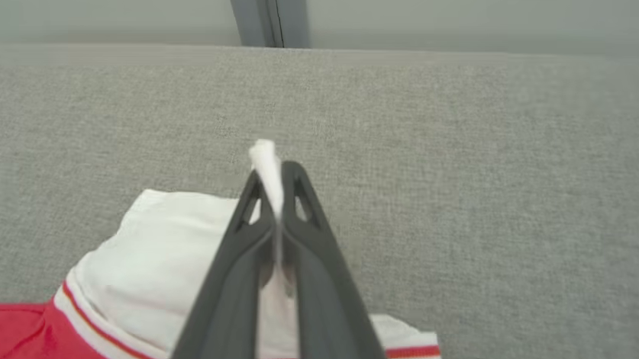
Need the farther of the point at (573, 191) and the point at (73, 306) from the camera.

The point at (573, 191)

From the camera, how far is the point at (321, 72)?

Around 0.251 metres

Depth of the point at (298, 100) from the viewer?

Around 0.238 metres

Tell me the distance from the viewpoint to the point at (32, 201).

Around 0.194 metres

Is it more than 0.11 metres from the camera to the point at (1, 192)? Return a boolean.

True

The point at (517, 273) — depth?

Around 0.190 metres

